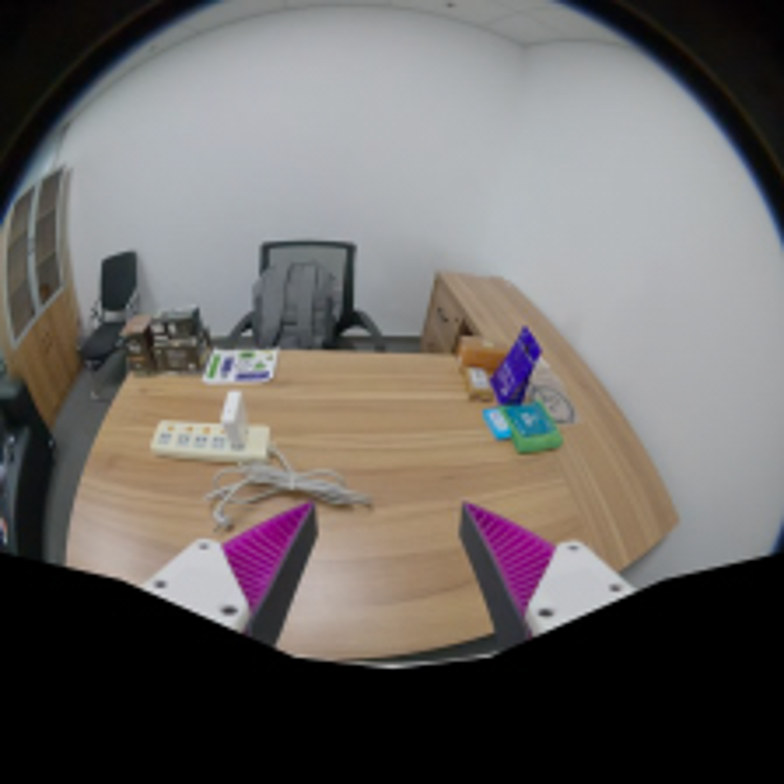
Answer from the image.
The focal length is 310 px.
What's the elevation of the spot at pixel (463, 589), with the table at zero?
Its height is 0.0 centimeters.
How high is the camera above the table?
It's 49.4 centimeters up.
